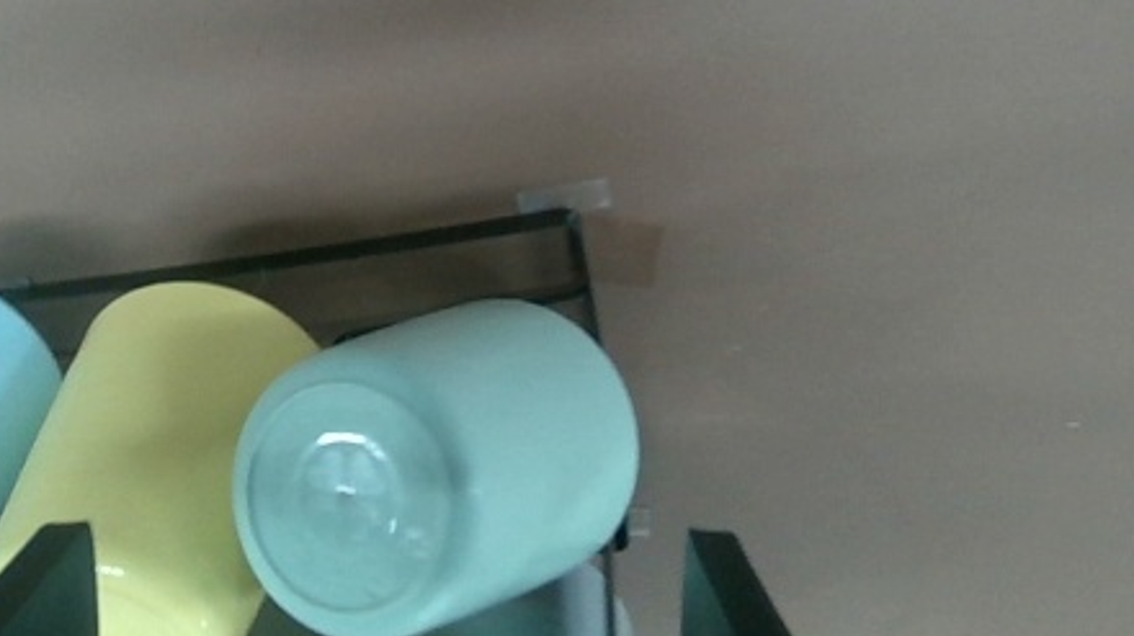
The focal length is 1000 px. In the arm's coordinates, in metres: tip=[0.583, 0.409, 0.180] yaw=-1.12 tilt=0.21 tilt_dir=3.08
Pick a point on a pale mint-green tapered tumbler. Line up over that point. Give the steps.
Pale mint-green tapered tumbler: at (434, 467)
Spot straight below the gripper: (423, 453)
Gap right in the picture ≈ 0.002 m
Gap up in the picture ≈ -0.003 m
Picture right, in the arm's axes = (cos(yaw), sin(yaw)) = (cos(-1.12), sin(-1.12)) = (0.436, -0.900)
Picture up, in the arm's axes = (-sin(yaw), cos(yaw)) = (0.900, 0.436)
Move = gap right * picture right + gap up * picture up = 0.002 * (0.436, -0.900) + (-0.003) * (0.900, 0.436) = (-0.002, -0.003) m
New position = tip + move = (0.583, 0.409) + (-0.002, -0.003) = (0.581, 0.406) m
Length of the move = sqrt((-0.002)^2 + (-0.003)^2) = 0.004 m
Already lined up (within 0.02 m)? 0.004 < 0.02, so yes
